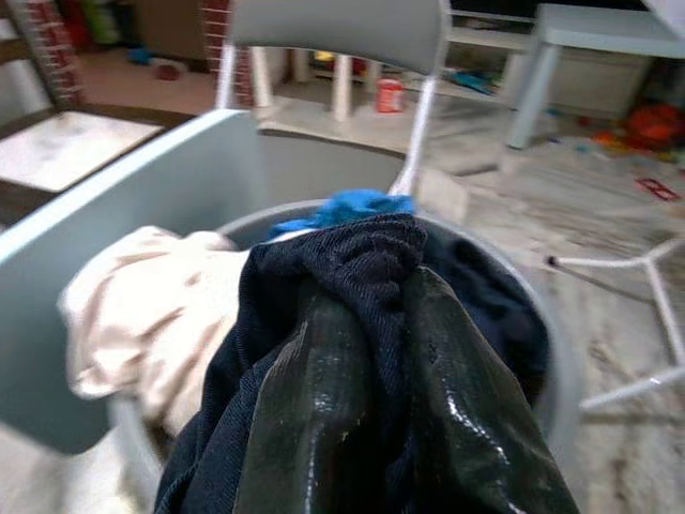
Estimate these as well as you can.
Under 4 centimeters from the camera, pixel (376, 403)? True or false?
=> false
I need to know: is pixel (109, 312) over 10 centimeters from the camera? True or false?
=> true
What's the camera's distance to pixel (56, 176) (cm)?
=> 78.5 centimeters
Could you estimate how far pixel (305, 376) is from the camera (cm)?
=> 6.1 centimeters
Does pixel (405, 270) sit beyond the 3.7 centimeters mark from the camera? True or false?
=> true
Nearer to camera: pixel (223, 106), or pixel (13, 395)?
=> pixel (13, 395)
From pixel (405, 270), how far is pixel (13, 395) (cm)?
=> 34.0 centimeters
How far are pixel (56, 176) and pixel (376, 403) from each other (cm)?
=> 91.7 centimeters
